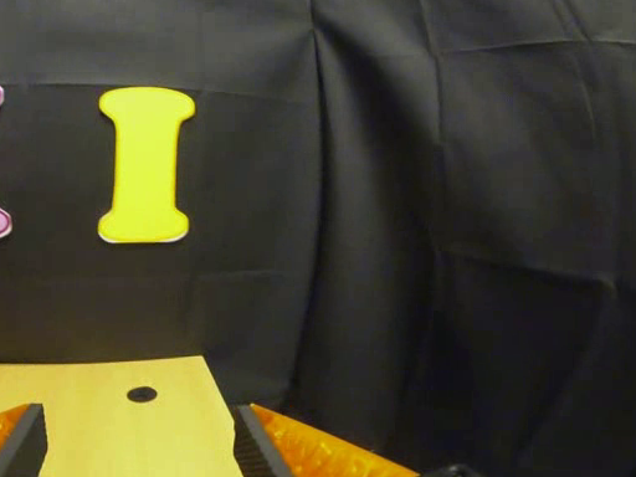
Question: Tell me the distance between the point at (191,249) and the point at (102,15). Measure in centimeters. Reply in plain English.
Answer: 51.7cm

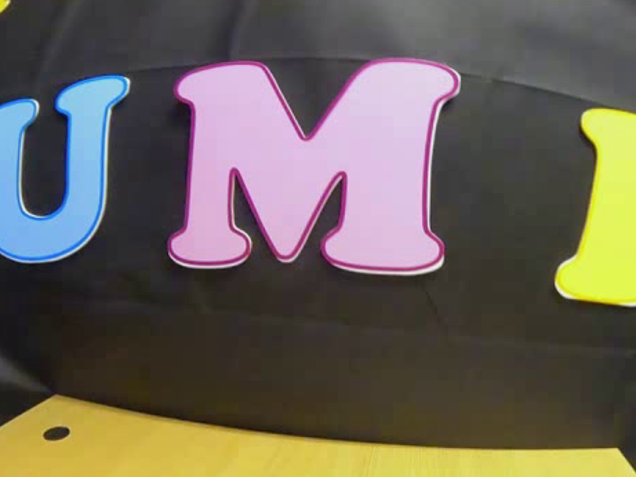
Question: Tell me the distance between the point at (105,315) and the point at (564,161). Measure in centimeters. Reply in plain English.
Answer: 72.2cm

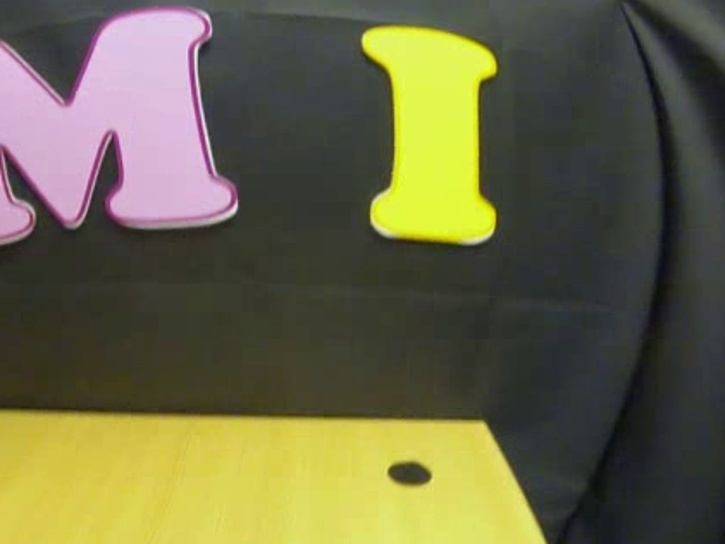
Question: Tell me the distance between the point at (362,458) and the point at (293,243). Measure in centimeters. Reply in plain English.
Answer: 31.6cm

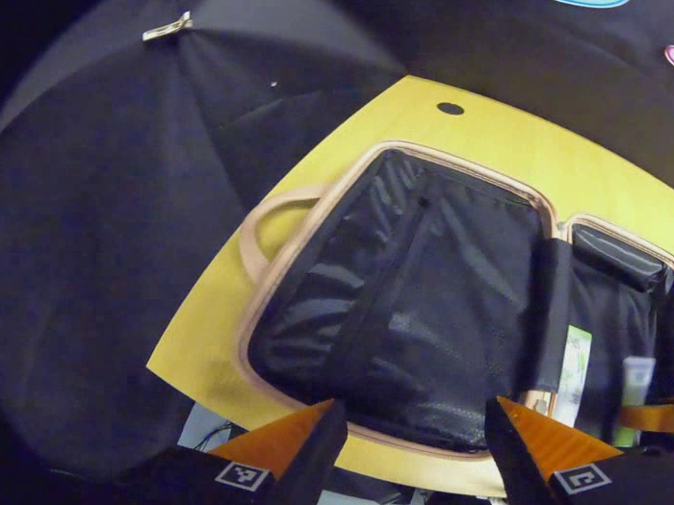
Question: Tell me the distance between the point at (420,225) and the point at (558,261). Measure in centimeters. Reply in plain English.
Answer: 14.5cm

